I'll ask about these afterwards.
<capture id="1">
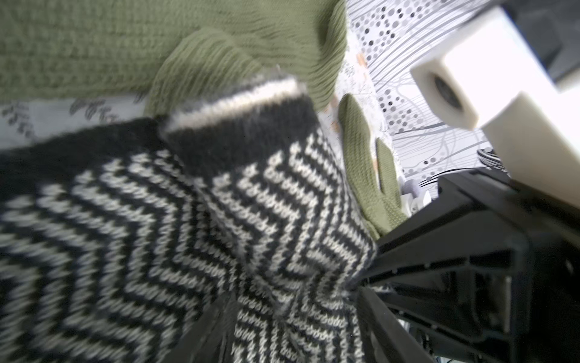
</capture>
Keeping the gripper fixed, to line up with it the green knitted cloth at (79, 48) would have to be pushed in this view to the right.
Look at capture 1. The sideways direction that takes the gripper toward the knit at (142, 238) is left.
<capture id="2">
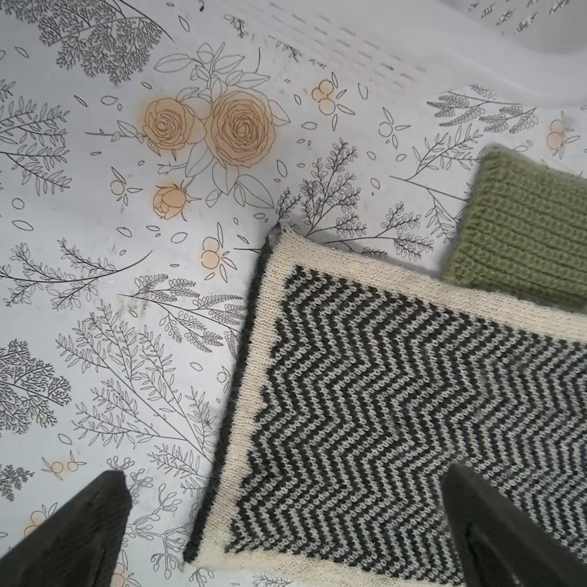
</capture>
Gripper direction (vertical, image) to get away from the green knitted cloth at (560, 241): down.
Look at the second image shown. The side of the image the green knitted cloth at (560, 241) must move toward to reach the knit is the left.
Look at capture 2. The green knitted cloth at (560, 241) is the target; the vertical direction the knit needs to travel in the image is up.
